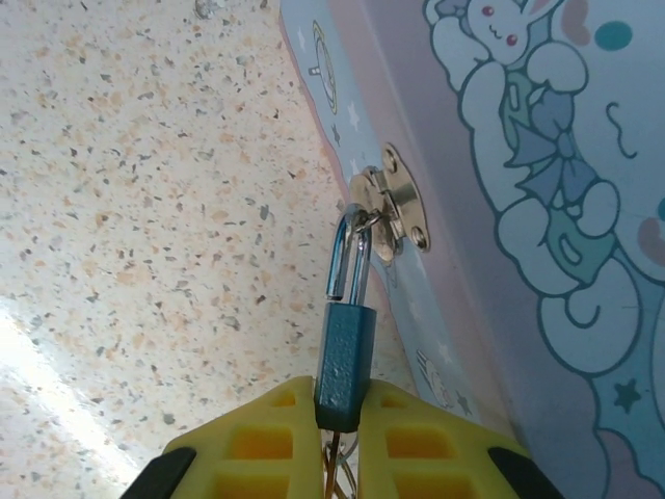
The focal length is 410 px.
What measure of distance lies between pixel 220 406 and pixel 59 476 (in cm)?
5.2

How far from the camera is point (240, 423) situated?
0.07 metres

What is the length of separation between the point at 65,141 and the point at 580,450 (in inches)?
6.20

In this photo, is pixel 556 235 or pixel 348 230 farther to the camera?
pixel 348 230

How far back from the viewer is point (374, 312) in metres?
0.09

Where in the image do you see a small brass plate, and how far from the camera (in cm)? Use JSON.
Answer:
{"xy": [395, 208], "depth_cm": 9.4}

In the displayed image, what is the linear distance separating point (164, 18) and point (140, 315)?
0.10m

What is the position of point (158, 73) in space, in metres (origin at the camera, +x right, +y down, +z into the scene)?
(-0.059, -0.060, 0.135)

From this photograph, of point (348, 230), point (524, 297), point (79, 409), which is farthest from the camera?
point (79, 409)

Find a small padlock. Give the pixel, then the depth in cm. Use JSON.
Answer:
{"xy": [345, 359], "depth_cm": 8.2}

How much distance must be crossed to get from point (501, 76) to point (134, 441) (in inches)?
5.65

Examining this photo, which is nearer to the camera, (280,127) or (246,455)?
(246,455)

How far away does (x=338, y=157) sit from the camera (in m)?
0.13

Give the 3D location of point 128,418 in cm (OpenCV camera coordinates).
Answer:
(-6.6, 5.3, 12.9)

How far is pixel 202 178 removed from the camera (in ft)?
0.45

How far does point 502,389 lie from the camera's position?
0.235 feet

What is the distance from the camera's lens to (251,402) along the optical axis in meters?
0.08

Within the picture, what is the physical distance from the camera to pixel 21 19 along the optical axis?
0.422 ft

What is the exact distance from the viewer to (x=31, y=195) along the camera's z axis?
0.13m
